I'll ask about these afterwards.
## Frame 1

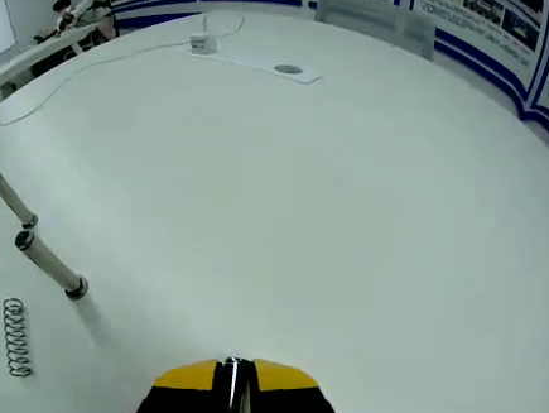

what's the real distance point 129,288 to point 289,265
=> 3.8 inches.
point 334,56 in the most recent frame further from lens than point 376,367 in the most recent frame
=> Yes.
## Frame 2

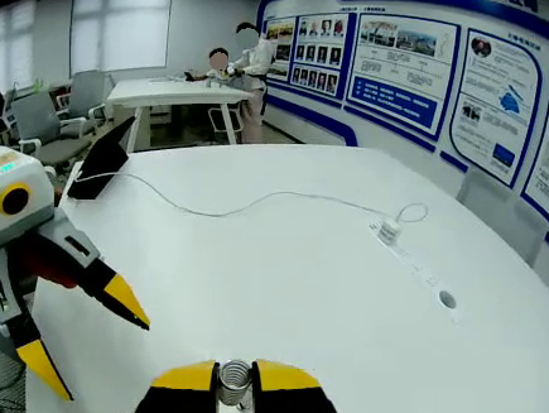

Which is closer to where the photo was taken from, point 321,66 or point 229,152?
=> Point 229,152.
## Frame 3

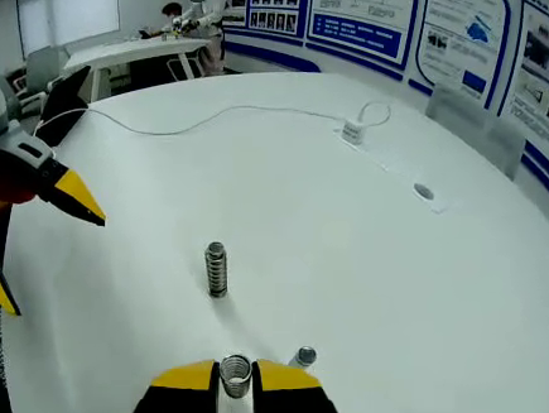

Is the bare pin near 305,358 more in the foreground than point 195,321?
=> Yes.
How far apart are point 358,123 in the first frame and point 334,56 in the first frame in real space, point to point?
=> 10.6 inches.
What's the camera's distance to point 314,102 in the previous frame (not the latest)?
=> 127.2 inches.
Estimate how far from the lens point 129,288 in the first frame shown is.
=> 5.2 inches.
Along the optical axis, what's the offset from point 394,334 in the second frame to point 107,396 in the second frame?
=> -5.2 inches.
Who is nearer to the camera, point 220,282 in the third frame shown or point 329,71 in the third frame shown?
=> Point 220,282 in the third frame shown.
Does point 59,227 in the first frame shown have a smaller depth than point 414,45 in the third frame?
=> Yes.
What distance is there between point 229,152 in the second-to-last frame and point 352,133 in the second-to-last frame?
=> 92.6 inches.
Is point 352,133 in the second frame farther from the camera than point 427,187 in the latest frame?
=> Yes.
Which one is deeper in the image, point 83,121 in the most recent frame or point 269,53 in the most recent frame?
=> Point 269,53 in the most recent frame.
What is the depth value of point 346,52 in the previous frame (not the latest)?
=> 100.7 inches.
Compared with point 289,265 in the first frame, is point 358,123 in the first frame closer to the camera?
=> No.
